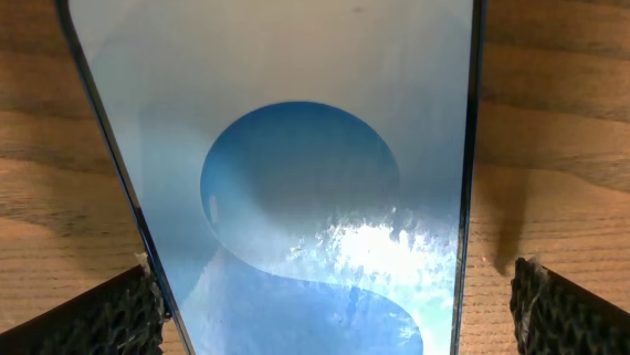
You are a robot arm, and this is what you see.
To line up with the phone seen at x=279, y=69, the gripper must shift left.
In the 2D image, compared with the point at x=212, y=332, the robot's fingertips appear higher.
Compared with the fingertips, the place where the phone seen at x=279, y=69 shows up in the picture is higher.
